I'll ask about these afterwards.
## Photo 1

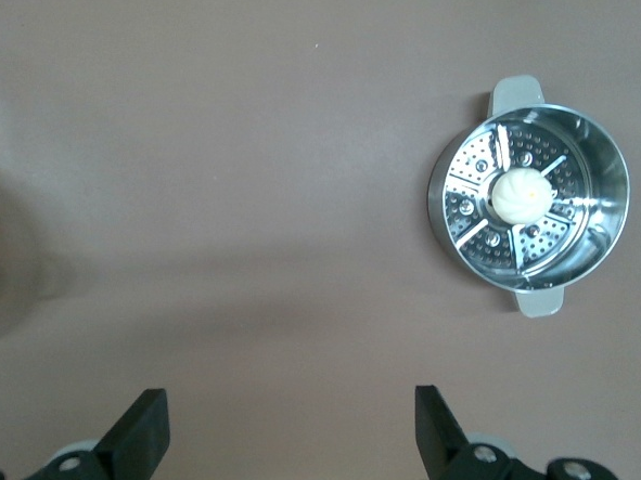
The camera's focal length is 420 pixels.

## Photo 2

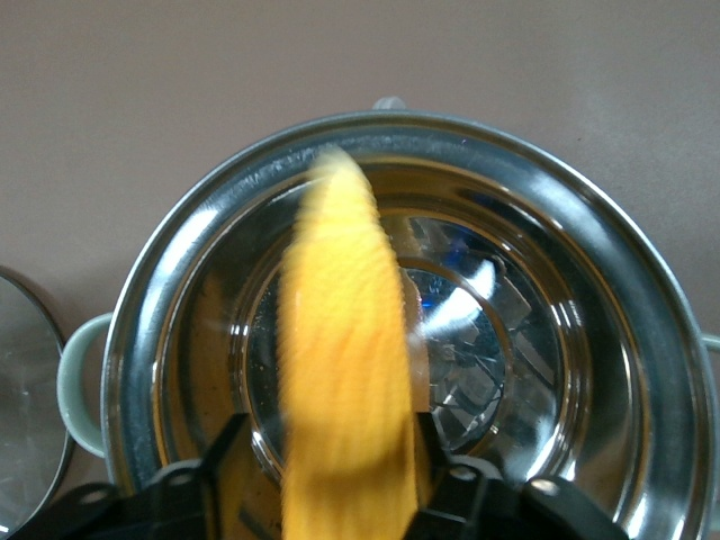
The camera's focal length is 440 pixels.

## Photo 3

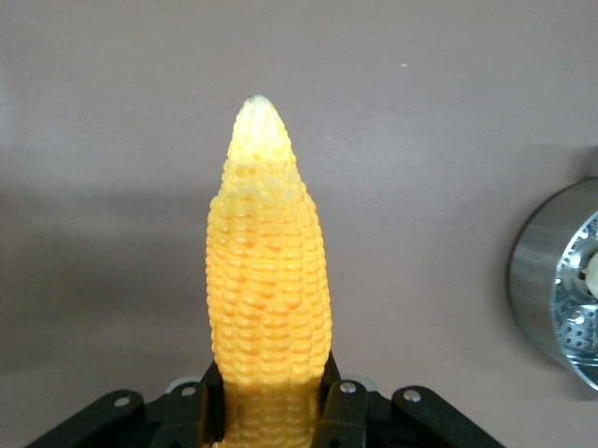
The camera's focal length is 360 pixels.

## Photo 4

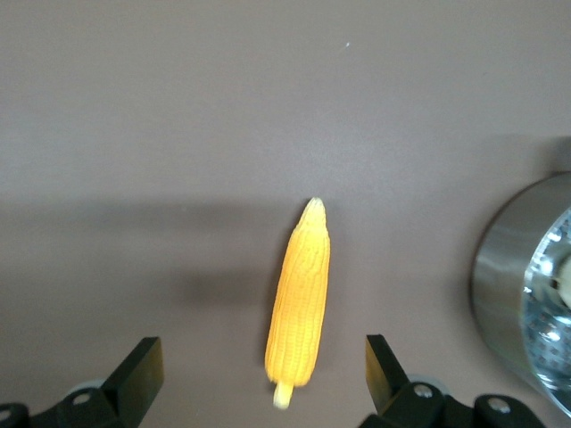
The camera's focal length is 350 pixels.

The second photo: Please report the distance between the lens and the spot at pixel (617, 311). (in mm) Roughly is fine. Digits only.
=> 177
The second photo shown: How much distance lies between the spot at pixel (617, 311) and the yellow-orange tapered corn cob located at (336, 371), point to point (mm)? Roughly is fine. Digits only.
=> 117
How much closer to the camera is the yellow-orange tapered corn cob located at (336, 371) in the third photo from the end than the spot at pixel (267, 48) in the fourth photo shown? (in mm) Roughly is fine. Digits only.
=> 156
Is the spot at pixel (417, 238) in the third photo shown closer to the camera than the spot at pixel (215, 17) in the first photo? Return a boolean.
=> true
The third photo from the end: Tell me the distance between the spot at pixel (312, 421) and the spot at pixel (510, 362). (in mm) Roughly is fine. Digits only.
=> 124
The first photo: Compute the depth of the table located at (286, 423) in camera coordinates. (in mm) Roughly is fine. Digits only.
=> 633
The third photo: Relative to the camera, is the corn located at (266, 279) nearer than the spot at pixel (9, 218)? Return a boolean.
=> true
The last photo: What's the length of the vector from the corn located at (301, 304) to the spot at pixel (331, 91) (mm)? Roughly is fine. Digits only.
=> 198
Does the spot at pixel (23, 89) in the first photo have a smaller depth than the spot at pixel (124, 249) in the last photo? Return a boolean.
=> false
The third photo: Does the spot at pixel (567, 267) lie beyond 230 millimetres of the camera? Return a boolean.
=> true
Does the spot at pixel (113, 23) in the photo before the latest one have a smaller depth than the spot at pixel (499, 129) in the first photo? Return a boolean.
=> true
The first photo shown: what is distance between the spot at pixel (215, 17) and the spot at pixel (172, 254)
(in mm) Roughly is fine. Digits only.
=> 332
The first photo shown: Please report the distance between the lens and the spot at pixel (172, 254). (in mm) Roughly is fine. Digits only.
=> 605
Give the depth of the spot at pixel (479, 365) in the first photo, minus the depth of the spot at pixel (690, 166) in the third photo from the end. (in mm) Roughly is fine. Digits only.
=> 363
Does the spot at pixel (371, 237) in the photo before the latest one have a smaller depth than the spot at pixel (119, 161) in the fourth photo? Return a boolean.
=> false
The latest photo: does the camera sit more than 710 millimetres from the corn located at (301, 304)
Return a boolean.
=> false
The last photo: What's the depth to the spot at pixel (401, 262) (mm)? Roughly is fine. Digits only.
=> 342
